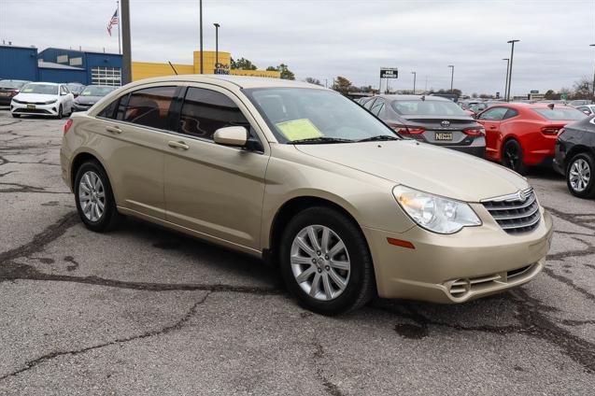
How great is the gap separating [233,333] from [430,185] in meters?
1.50

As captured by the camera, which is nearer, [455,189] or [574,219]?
[455,189]

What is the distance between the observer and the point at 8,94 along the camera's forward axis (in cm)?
2816

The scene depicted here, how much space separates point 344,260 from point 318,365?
745 mm

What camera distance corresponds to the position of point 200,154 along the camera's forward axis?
432 cm

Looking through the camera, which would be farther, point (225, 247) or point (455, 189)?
point (225, 247)

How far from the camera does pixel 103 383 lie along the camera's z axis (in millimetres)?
2783

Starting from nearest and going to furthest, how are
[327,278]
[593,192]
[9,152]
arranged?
[327,278] → [593,192] → [9,152]

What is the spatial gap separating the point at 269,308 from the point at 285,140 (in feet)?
3.91

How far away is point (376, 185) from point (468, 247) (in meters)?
0.64

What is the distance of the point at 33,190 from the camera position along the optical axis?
757 centimetres

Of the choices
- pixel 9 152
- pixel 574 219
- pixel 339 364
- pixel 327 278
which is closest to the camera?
pixel 339 364

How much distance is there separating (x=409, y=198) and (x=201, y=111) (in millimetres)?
2039

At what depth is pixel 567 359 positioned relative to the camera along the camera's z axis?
3.17 m

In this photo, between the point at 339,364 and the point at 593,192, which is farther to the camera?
the point at 593,192

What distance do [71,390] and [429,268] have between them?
200 centimetres

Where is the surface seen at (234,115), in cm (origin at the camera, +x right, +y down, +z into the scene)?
(-48, -64, 427)

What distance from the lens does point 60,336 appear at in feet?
10.7

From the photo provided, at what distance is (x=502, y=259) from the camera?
10.8 feet

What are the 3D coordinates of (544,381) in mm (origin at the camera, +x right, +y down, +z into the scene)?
(1302, 969, 2920)

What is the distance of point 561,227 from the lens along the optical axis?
645 cm

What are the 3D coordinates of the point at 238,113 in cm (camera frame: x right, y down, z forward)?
(-45, -65, 424)

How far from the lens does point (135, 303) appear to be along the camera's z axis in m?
3.82
